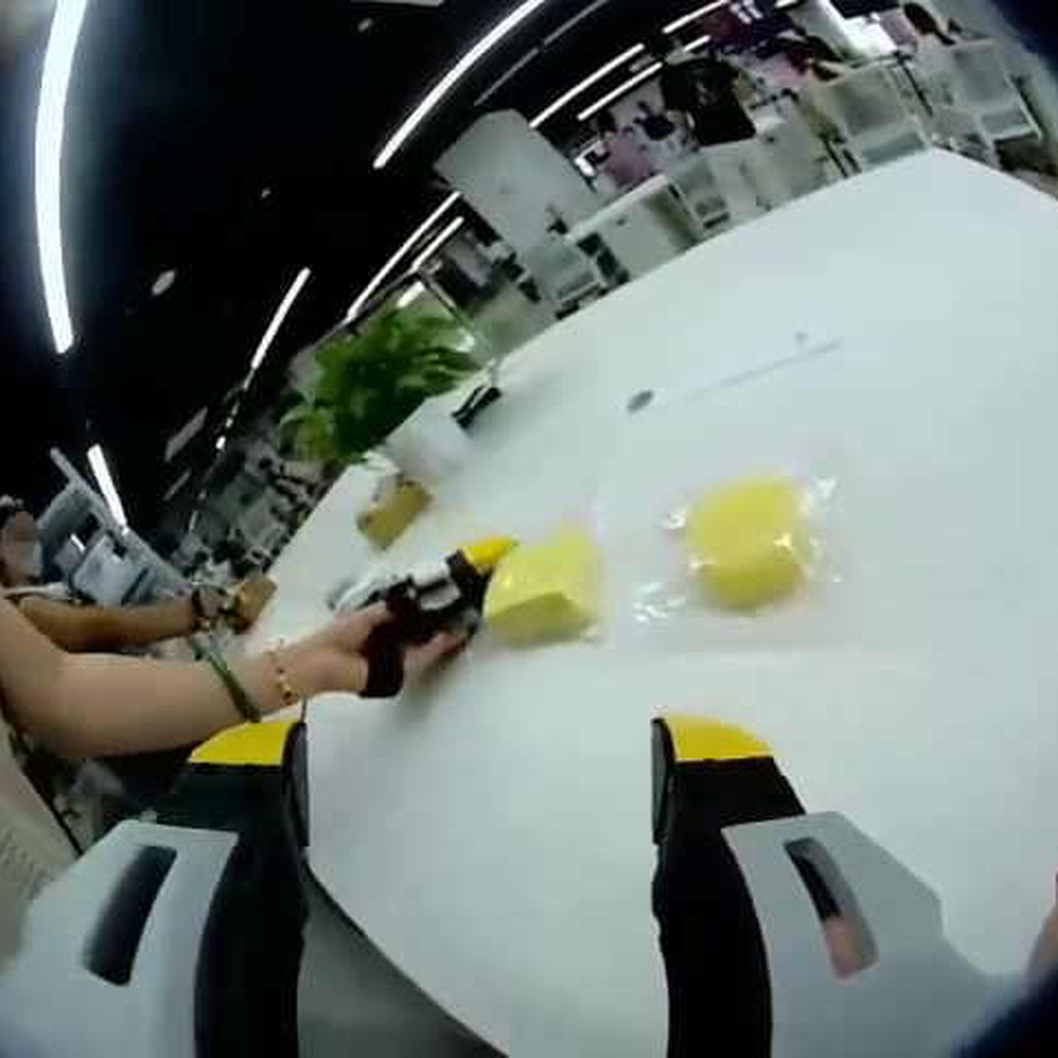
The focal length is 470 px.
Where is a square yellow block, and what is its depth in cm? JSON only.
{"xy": [541, 600], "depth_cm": 34.1}
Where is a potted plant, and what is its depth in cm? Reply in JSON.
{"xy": [402, 362], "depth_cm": 76.9}
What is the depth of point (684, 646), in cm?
26.1
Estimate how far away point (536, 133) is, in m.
4.149
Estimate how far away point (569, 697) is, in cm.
30.1
